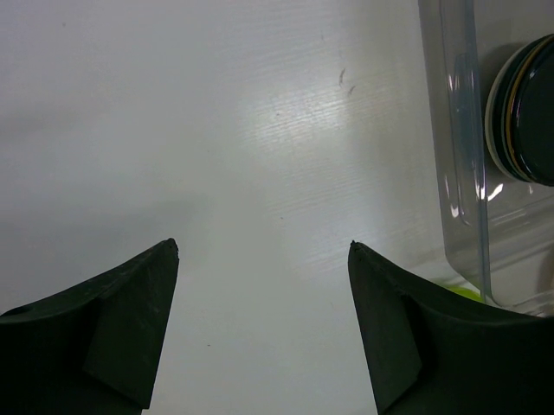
The distance between the camera and the surface at x=390, y=391 comes out to 9.6 cm.
The distance between the camera and the surface at x=349, y=91 comes out to 32.3 cm.
The distance between the camera and the surface at x=298, y=317 comes out to 36.2 cm.
The distance between the camera and the surface at x=313, y=256 comes out to 35.1 cm.
The distance between the camera and the surface at x=479, y=179 comes out to 38.7 cm.
The distance between the camera and the surface at x=318, y=265 comes out to 35.5 cm.
Straight-line distance, the surface at x=298, y=317 to the surface at x=196, y=67: 26.4 cm.
